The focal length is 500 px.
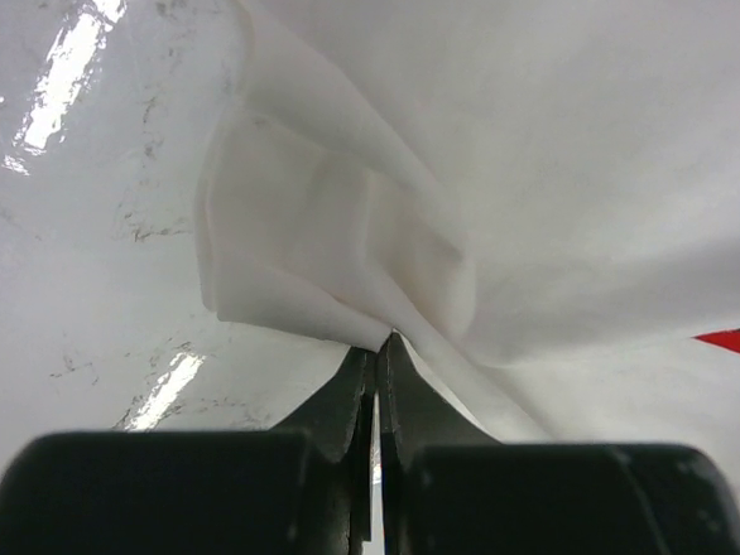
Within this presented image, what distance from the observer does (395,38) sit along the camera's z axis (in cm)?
12.5

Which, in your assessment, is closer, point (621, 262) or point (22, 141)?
point (22, 141)

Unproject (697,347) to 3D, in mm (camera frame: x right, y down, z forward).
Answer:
(152, 32, 223)

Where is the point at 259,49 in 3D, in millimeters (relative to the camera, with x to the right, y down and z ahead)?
(-26, -55, 119)

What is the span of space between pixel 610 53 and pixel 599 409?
0.163m

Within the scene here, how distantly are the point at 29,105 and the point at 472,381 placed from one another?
6.39 inches

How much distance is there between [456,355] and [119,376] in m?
0.116

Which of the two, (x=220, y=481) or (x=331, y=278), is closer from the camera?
(x=220, y=481)

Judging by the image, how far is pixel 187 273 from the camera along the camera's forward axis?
148 mm

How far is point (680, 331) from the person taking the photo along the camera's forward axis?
19.2cm

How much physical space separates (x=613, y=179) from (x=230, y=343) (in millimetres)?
139

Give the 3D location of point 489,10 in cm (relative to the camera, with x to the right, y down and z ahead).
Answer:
(3.0, -6.8, 12.6)

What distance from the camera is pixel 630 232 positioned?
0.578 feet

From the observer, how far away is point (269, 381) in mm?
179

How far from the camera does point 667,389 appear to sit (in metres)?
0.237

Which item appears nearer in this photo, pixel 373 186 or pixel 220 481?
pixel 220 481

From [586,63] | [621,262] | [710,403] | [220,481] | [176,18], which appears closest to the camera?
[220,481]

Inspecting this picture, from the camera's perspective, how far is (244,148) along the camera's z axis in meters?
0.131

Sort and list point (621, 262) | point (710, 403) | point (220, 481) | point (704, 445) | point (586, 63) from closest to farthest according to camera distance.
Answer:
point (220, 481) → point (586, 63) → point (621, 262) → point (710, 403) → point (704, 445)

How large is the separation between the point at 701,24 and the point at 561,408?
0.156 meters

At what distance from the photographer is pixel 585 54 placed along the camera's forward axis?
13.7cm

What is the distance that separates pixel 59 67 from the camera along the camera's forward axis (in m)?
0.113

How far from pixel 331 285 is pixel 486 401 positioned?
9.2 centimetres
